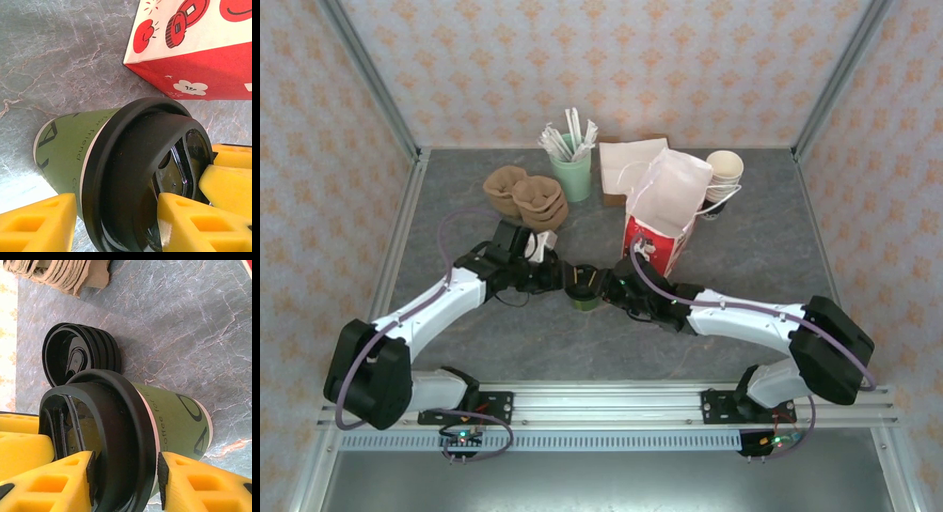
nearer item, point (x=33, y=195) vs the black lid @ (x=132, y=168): the black lid @ (x=132, y=168)
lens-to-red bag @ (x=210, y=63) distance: 18 centimetres
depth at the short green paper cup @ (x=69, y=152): 11 centimetres
